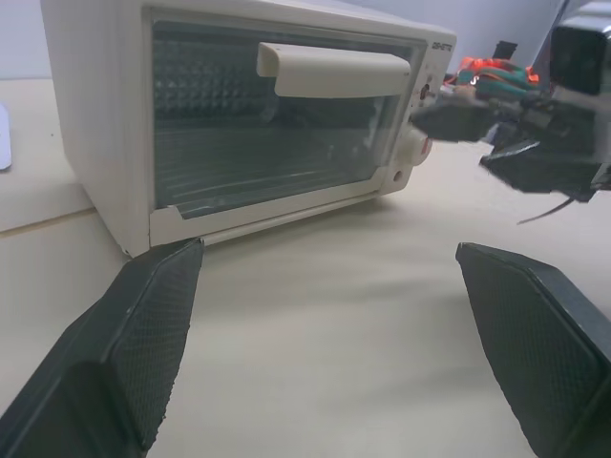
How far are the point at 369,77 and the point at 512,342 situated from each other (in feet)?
0.736

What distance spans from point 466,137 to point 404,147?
0.087 metres

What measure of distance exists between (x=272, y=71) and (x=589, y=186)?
8.49 inches

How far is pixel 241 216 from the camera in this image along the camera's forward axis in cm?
29.4

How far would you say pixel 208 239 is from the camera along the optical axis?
0.280 meters

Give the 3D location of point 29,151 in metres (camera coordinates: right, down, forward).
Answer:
(-0.283, -0.081, 0.381)

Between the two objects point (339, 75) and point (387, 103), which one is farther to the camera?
point (387, 103)

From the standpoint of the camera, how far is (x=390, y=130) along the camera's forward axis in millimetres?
354

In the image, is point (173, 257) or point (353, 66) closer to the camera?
point (173, 257)

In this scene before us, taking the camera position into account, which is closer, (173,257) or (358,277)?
(173,257)

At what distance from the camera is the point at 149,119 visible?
205 mm

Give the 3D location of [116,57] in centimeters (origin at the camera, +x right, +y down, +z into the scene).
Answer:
(-9.5, -8.7, 18.8)

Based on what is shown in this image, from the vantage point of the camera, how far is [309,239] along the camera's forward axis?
346mm

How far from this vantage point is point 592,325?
6.2cm

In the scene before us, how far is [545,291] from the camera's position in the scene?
0.069 meters

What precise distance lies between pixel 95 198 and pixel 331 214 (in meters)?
0.214

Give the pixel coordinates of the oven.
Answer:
[266, 134]

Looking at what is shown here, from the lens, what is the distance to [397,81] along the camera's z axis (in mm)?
284
